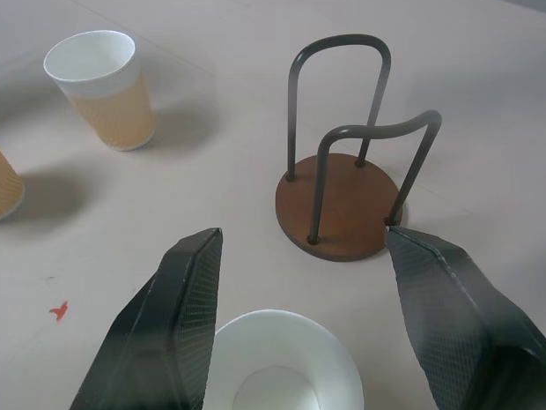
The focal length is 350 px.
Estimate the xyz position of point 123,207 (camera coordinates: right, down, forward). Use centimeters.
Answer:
(-12.8, 0.2, 29.6)

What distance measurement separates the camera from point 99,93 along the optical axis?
27.6cm

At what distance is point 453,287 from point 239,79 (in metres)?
0.37

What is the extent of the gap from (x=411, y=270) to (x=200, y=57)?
40.6 cm

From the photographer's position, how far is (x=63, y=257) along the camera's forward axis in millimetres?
267

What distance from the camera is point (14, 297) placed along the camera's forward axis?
0.25 meters

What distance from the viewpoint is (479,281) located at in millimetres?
67

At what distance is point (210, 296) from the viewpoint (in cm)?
8.3

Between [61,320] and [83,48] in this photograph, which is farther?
[83,48]

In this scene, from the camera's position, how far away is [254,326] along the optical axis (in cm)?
16.6

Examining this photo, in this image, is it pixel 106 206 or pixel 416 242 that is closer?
pixel 416 242

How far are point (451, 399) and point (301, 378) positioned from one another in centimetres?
15.8

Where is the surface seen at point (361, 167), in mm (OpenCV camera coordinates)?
(78, -33, 306)

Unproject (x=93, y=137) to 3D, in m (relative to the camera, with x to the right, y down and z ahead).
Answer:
(-0.179, -0.067, 0.344)

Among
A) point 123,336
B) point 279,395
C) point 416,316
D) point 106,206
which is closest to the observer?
point 123,336

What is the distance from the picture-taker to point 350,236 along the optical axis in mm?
268

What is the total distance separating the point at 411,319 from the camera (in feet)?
0.28

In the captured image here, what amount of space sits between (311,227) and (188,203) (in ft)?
0.36

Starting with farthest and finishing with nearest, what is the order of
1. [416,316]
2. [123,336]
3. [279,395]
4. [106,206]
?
[106,206], [279,395], [416,316], [123,336]

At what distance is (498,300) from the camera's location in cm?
6.3

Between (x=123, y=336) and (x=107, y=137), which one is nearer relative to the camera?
(x=123, y=336)

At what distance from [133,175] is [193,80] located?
0.14 m

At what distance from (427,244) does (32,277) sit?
28.4cm
